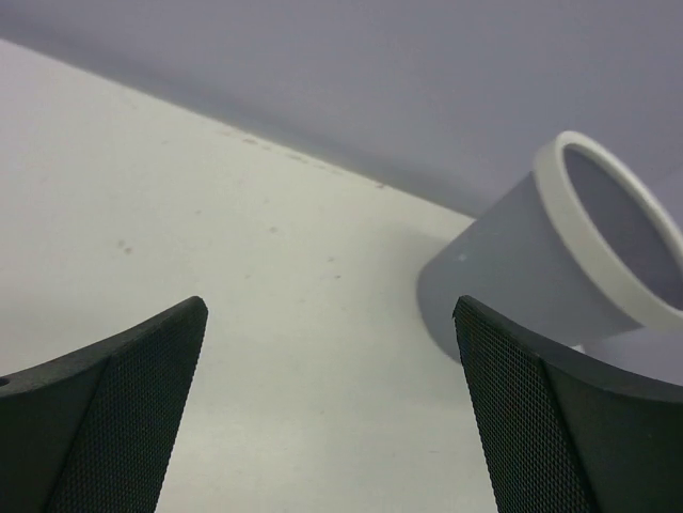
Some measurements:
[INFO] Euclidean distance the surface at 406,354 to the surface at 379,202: 0.257 metres
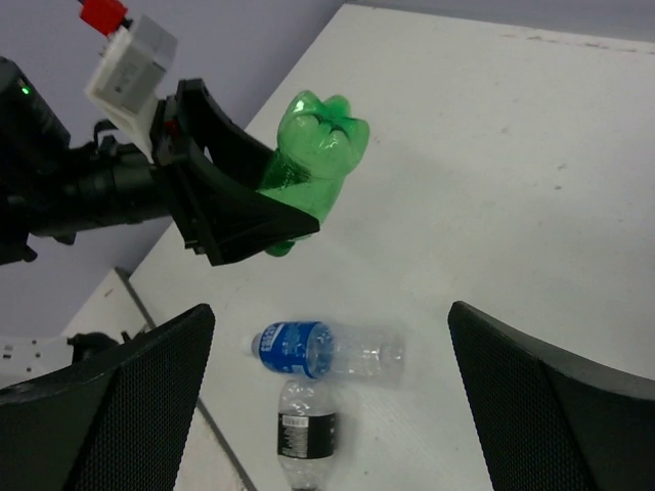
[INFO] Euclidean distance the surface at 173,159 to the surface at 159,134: 0.023 metres
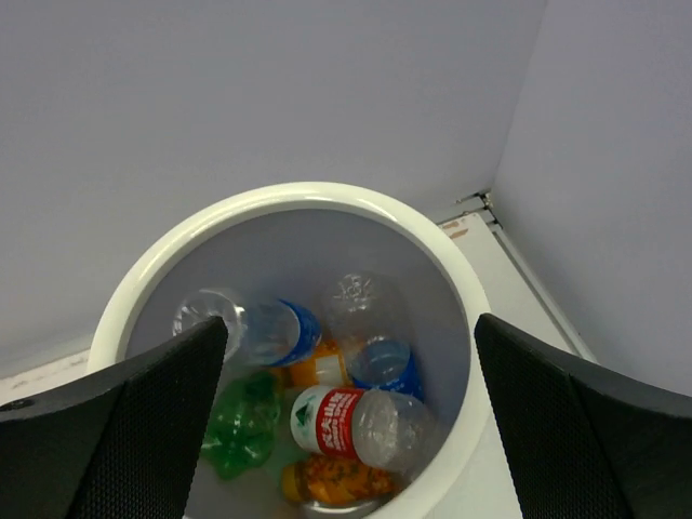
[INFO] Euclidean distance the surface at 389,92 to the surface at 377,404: 0.330 metres
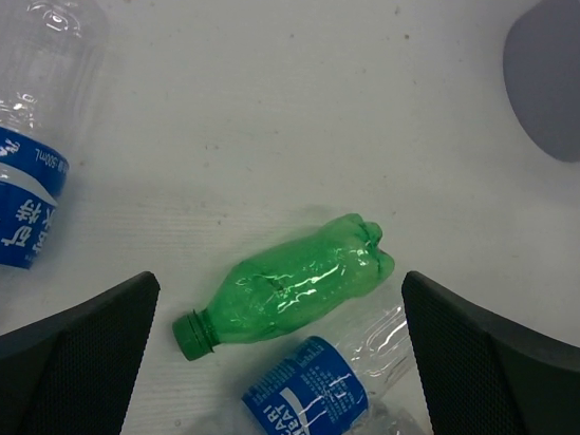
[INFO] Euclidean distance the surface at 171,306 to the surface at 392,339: 0.189 metres
